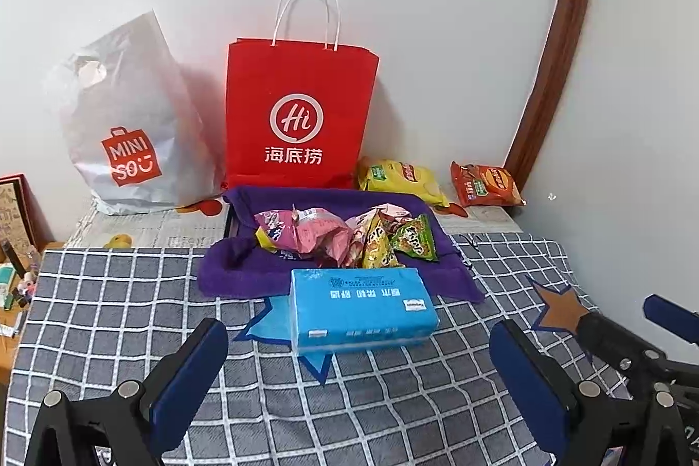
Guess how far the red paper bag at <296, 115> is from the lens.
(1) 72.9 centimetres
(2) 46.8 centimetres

2

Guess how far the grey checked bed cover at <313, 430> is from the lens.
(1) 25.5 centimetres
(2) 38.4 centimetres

1

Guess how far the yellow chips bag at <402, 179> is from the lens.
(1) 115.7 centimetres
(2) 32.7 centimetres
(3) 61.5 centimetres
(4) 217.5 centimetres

3

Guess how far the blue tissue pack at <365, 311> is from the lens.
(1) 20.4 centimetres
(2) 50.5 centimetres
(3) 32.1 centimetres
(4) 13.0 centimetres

3

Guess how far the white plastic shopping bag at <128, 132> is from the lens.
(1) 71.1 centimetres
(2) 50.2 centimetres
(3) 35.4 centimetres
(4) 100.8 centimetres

3

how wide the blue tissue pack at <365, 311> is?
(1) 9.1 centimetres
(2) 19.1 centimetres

1

